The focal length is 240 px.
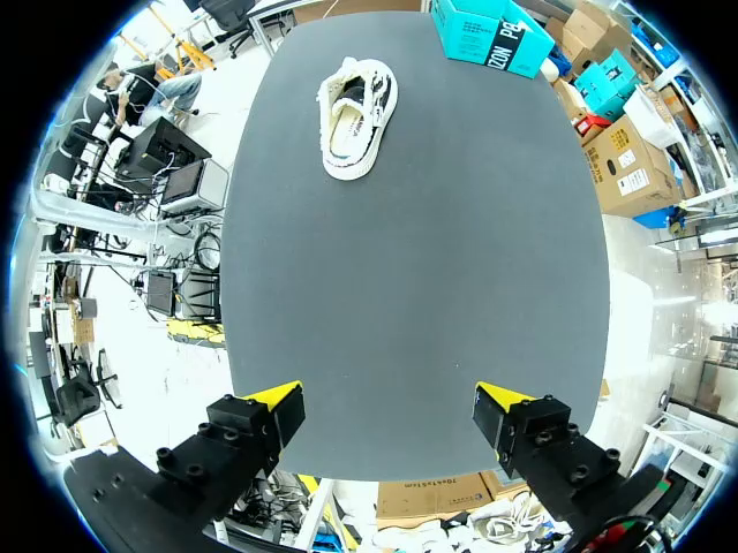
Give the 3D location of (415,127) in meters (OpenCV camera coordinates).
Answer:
(0.051, -0.274, 0.331)

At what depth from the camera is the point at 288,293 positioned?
1.082 feet

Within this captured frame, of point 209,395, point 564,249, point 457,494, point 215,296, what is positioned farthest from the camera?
point 209,395

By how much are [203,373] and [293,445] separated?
4.179 ft

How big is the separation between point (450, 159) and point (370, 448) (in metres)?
0.47

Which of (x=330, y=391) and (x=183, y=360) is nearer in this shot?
(x=330, y=391)

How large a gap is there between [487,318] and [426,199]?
19.1 cm

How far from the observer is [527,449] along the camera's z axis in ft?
0.17

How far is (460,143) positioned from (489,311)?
0.27m

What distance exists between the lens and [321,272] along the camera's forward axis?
0.33 m

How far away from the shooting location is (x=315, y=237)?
33.0 centimetres

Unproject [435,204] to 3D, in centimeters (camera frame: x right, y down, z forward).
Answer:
(7.2, -12.7, 32.7)

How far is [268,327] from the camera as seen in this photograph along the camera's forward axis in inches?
13.00

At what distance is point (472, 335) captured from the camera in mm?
324

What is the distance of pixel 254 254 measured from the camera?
1.089ft

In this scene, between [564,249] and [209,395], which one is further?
[209,395]

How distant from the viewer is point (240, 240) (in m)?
0.33

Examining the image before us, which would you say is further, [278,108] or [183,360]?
[183,360]

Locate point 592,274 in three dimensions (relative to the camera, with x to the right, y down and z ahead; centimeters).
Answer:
(37.7, -3.3, 32.2)

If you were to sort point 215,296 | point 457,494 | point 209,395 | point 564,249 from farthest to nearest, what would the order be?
point 209,395 > point 215,296 > point 457,494 > point 564,249

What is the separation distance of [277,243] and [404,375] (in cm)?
26.5

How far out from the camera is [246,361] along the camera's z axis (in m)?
0.33

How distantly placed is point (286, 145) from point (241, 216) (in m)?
0.14
